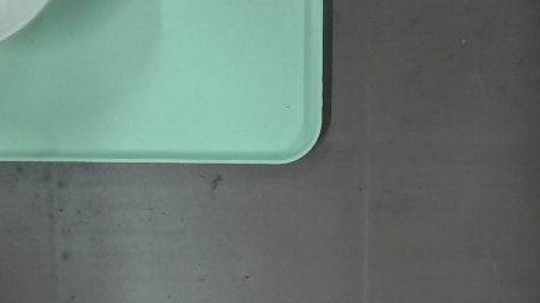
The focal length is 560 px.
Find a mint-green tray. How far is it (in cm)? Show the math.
Location: (175, 46)
Edges: (8, 40), (322, 44)
Span in pixels = sqrt((322 - 8)^2 + (44 - 40)^2) = 314 px
Physical span ≈ 24.1 cm
Depth = focal length * physical span / span in pixels = 560 * 24.1 / 314 = 43.0 cm
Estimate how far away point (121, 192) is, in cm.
45.1
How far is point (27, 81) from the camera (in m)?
0.436
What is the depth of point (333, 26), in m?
0.435
